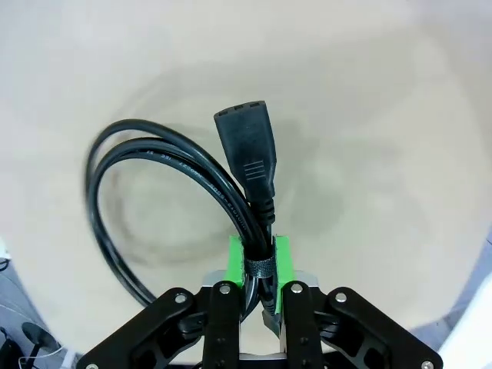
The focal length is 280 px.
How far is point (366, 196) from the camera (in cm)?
22.8
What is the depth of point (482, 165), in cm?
22.6
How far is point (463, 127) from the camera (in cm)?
20.7
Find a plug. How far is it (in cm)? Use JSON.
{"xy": [246, 150], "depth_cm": 11.8}
